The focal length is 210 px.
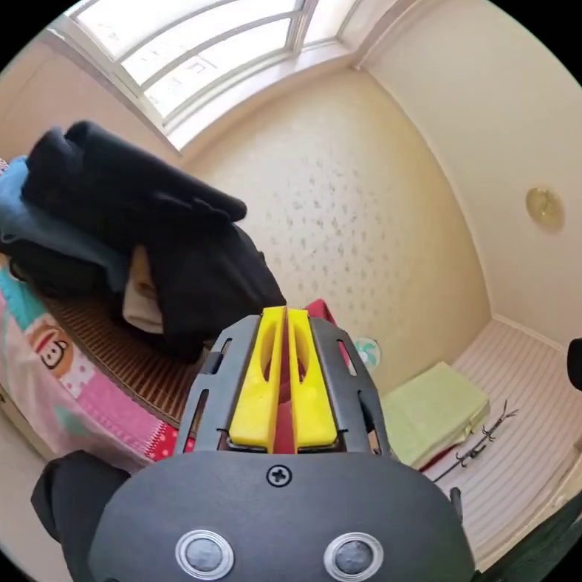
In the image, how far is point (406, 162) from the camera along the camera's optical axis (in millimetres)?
1670

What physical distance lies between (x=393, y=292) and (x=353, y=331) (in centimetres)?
56.2

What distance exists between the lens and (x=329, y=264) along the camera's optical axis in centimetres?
180.3

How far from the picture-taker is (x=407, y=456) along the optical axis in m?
1.481

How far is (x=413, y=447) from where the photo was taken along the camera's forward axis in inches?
59.85

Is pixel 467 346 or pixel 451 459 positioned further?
pixel 467 346

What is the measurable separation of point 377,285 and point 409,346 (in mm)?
859

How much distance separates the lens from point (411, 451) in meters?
1.506

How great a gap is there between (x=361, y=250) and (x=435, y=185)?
1.154 meters

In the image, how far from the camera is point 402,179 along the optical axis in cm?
170.7

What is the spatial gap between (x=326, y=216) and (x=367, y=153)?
0.764 meters

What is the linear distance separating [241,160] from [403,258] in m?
1.734

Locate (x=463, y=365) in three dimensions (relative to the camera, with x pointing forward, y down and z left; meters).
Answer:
(2.107, 0.938, -2.346)

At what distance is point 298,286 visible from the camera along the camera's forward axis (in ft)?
5.891

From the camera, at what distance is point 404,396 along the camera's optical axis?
2.069 meters

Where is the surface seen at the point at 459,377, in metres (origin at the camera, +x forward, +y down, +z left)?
(1.833, 0.951, -2.000)

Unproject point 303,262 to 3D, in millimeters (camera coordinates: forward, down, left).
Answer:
(1768, -244, -110)

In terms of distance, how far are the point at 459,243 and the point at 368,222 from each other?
1200 mm

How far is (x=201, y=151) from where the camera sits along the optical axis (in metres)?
1.505
